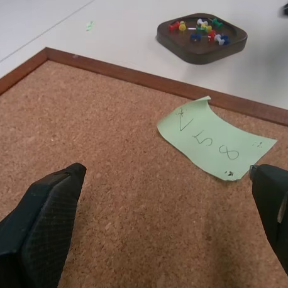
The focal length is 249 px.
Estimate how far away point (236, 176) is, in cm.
15.9
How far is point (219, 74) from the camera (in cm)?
25.8
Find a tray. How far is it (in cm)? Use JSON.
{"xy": [202, 49], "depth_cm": 26.7}
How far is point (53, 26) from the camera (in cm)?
34.6
